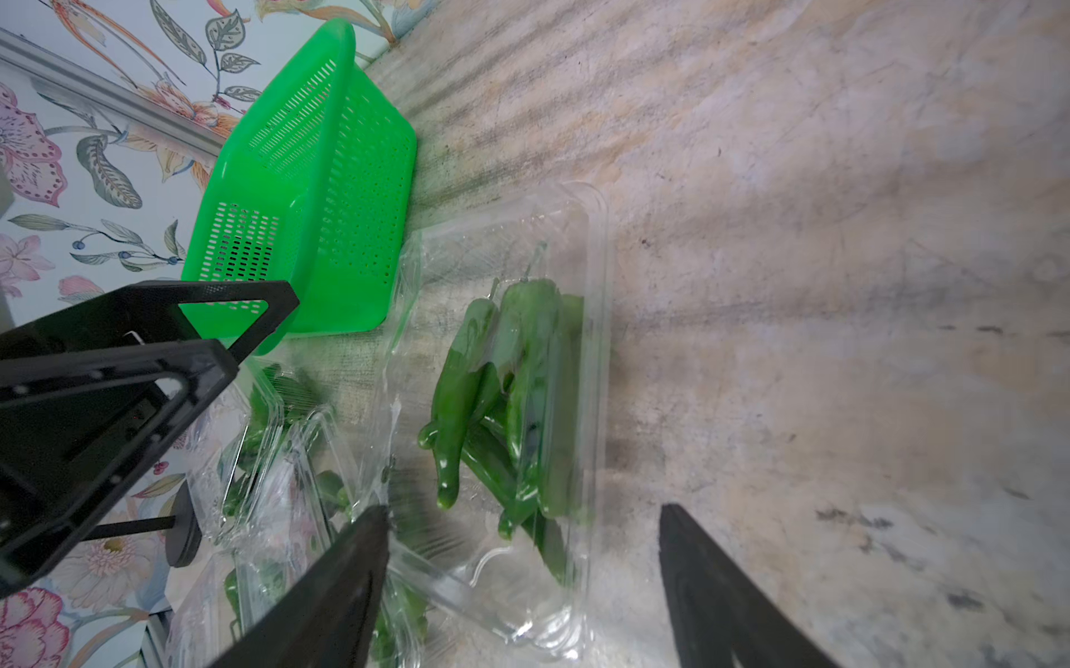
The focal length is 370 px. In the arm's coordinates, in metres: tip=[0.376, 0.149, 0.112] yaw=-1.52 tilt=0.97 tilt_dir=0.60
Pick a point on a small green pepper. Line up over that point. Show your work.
Small green pepper: at (458, 379)
Going straight down, the gripper lands at: (661, 498)
Error right in the picture ≈ -0.071 m
Error up in the picture ≈ 0.049 m
Picture right, in the arm's axes = (cos(yaw), sin(yaw)) = (cos(-1.52), sin(-1.52)) = (0.051, -0.999)
Picture up, in the arm's axes = (-sin(yaw), cos(yaw)) = (0.999, 0.051)
Move = error right × picture right + error up × picture up = -0.071 × (0.051, -0.999) + 0.049 × (0.999, 0.051) = (0.045, 0.073) m
Target = tip + move = (0.376, 0.149) + (0.045, 0.073) = (0.421, 0.222) m
Distance to move = √(0.045² + 0.073²) = 0.086 m
Lined up before moving (within 0.02 m)? 0.086 ≥ 0.02, so no
